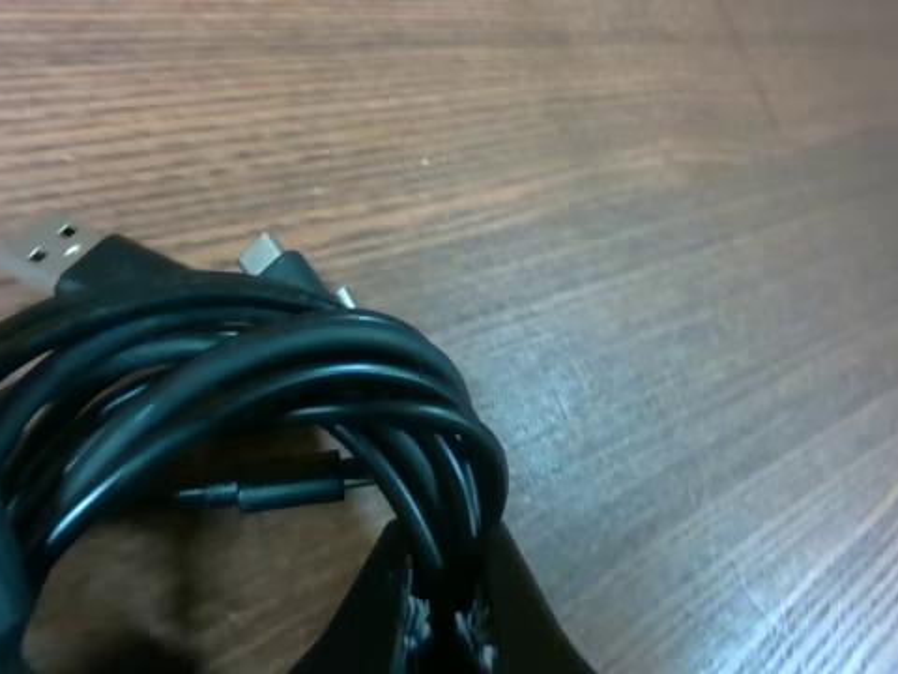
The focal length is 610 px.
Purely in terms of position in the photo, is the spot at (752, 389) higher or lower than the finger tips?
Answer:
higher
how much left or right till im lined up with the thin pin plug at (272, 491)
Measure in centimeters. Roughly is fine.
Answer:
left 3
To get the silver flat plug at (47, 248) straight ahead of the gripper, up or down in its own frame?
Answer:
up
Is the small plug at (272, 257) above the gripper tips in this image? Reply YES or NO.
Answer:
YES
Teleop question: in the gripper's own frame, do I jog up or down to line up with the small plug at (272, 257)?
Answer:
up
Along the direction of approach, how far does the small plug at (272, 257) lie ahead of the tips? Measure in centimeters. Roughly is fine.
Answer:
4
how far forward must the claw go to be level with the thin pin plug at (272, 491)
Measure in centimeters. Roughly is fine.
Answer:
1
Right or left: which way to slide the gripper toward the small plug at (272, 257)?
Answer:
left
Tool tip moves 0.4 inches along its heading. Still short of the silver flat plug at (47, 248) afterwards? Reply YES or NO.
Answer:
YES
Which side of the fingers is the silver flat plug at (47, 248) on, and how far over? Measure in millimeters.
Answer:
left 65
